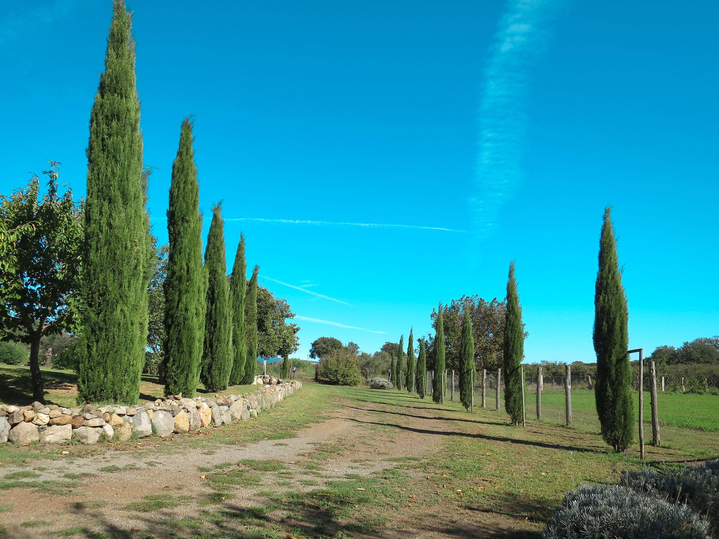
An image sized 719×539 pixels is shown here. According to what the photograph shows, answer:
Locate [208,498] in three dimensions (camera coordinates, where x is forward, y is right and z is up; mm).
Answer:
(4984, -1683, -2545)

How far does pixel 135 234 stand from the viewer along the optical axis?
9523 mm

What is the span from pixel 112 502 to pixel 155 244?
17.5 metres

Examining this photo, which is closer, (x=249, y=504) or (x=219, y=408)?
(x=249, y=504)

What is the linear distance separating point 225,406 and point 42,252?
557cm

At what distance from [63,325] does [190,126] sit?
6.51 m

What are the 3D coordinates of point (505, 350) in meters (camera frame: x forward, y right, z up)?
(15.61, 5.06, -2.80)

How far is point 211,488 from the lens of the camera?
17.7 feet

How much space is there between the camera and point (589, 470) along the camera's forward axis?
7.68m

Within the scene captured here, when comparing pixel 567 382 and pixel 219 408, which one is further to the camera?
pixel 567 382

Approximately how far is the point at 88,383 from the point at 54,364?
11.2 meters

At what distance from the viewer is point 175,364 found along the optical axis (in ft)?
39.3

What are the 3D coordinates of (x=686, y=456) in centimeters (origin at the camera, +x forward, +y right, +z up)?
(916, 667, -382)

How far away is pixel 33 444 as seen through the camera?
22.4 feet

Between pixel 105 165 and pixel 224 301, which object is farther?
pixel 224 301

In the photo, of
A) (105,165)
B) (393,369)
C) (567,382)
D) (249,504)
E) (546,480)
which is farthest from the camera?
(393,369)

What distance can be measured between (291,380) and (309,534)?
85.5ft

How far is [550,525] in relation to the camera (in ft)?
12.8

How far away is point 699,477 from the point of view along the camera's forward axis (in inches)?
170

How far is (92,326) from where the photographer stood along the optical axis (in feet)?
29.1

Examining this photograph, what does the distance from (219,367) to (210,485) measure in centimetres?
1074

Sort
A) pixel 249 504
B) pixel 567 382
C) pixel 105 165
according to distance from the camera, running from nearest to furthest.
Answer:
pixel 249 504 < pixel 105 165 < pixel 567 382

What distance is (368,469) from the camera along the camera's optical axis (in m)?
7.20
